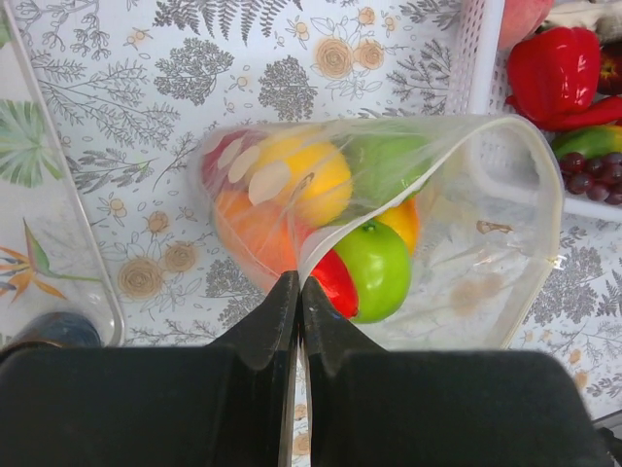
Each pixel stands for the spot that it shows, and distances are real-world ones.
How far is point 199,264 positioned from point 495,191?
27.9 cm

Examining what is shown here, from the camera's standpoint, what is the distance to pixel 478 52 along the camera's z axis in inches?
12.43

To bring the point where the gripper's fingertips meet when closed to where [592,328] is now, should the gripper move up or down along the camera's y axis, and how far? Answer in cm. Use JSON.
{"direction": "down", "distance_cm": 11.1}

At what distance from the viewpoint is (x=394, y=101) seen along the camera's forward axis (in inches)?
16.12

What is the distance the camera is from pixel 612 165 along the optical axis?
0.386 m

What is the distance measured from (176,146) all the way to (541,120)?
0.388 m

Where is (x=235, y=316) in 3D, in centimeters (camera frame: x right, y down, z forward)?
(-6.9, 8.1, 38.7)

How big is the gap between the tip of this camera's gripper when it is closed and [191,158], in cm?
25.1

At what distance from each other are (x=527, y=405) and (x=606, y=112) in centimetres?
56.1

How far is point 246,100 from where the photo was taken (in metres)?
0.367

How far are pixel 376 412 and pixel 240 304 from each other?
36.7cm

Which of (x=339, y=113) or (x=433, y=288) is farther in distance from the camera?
(x=339, y=113)

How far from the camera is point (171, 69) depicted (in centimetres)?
34.5

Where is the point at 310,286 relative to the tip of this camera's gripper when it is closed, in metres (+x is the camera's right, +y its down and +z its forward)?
(0.004, -0.002, -0.024)

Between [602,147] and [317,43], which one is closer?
[317,43]

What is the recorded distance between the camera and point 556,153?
1.387 ft

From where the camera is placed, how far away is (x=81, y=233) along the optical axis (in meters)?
0.334

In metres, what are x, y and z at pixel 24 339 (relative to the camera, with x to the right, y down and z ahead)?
(-0.196, 0.071, 0.264)

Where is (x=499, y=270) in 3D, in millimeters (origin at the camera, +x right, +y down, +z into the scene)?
(129, 22, 250)

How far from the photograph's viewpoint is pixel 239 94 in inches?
14.34

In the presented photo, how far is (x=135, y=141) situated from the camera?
344mm

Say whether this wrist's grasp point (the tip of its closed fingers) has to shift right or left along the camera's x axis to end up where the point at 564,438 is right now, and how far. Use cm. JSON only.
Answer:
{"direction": "right", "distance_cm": 2.1}

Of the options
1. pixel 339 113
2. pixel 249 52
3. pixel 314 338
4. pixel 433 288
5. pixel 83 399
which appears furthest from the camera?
pixel 339 113

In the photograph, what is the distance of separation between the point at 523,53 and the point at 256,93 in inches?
11.38

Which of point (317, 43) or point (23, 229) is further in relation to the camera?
point (317, 43)

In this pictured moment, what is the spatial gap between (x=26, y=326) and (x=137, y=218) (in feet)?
0.399

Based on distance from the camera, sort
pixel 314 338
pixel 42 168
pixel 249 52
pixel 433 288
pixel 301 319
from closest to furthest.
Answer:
1. pixel 314 338
2. pixel 301 319
3. pixel 433 288
4. pixel 42 168
5. pixel 249 52
